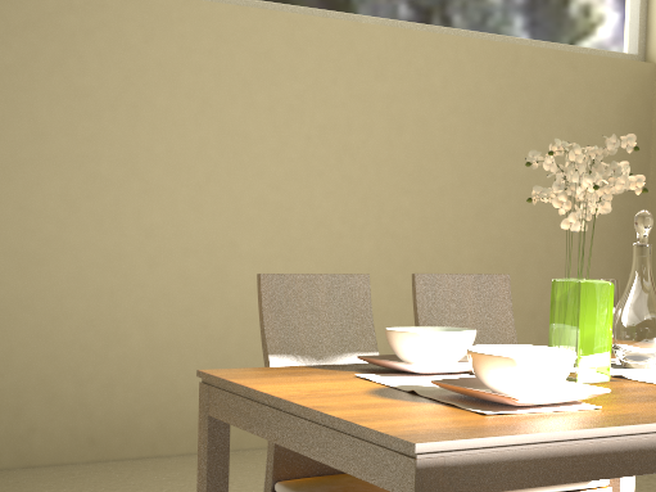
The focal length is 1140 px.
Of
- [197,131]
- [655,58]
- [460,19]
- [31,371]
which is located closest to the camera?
[31,371]

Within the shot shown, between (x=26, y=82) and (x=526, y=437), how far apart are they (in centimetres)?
374

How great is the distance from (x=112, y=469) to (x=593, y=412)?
340cm

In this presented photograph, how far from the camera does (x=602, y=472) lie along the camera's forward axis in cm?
213

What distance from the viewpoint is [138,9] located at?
5.41 m

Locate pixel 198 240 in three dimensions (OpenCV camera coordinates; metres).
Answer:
(-0.63, -0.02, 5.59)

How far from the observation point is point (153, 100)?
5.46 meters

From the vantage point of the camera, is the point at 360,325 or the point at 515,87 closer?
the point at 360,325

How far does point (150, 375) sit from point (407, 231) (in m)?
1.60

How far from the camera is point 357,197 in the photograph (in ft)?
19.7

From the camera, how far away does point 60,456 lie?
5303 mm

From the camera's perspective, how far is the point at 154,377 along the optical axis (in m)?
5.50

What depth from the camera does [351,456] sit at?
2127 mm

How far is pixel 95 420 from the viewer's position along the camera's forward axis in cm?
537

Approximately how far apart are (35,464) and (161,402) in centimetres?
64

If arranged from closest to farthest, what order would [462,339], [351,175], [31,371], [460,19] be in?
[462,339] < [31,371] < [351,175] < [460,19]

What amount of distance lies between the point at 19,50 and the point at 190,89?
0.81 meters

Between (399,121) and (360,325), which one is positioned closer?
(360,325)

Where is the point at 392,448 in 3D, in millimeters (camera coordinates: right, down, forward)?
(114, 360, 2004)

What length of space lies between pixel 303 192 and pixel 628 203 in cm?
222

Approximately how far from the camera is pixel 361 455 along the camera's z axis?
6.87 ft

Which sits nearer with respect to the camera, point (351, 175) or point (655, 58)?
point (351, 175)

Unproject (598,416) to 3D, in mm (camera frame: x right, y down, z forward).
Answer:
(542, 342, 2240)
